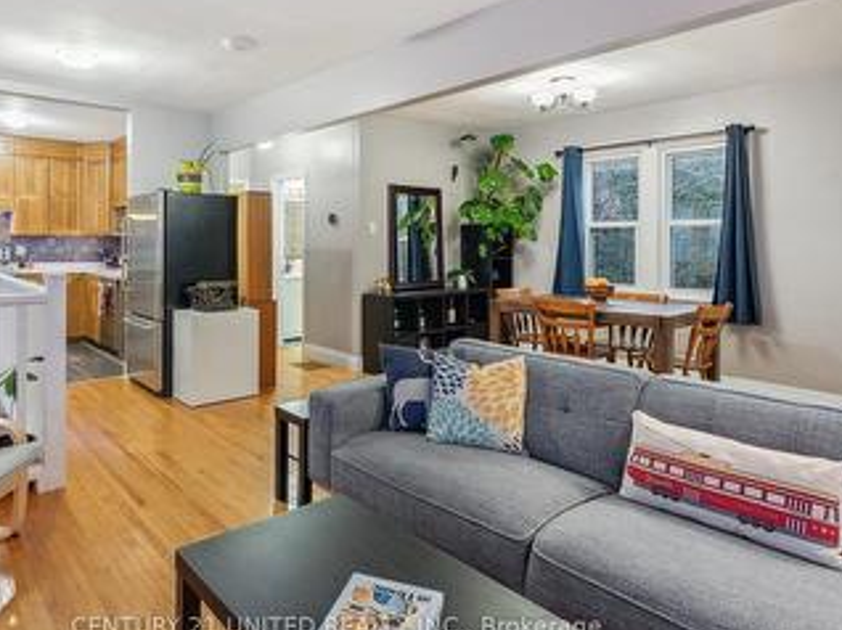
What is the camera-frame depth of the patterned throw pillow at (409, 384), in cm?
266.0
